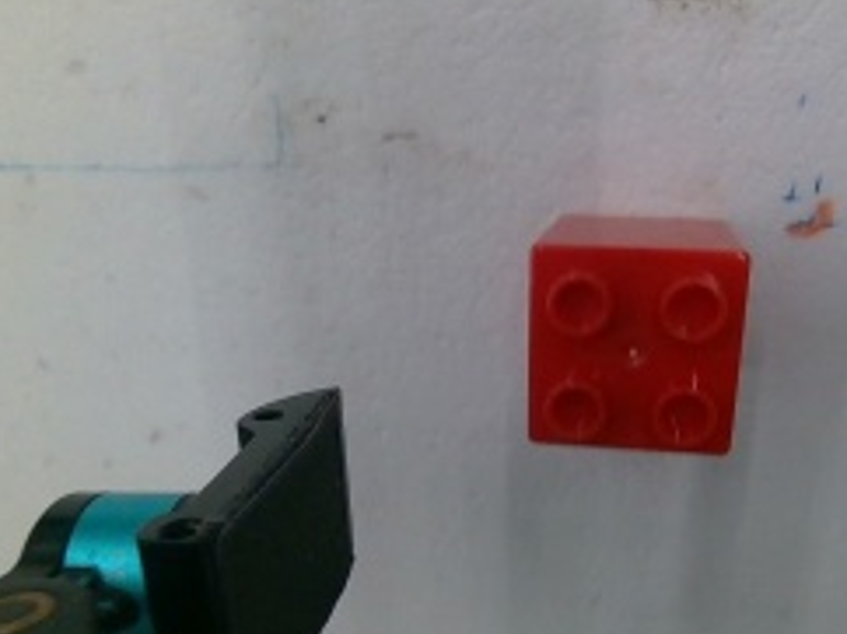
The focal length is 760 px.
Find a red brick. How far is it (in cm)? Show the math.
Location: (638, 334)
Edge pixels: (529, 327), (743, 338)
Span in the image = sqrt((743 - 529)^2 + (338 - 327)^2) = 214 px
Actual span ≈ 3.1 cm
Distance from the camera = focal length * actual span / span in the image = 760 * 3.1 / 214 = 11.0 cm
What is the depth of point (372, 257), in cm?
15.5
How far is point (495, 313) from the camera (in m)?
0.15
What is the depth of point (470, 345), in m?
0.16
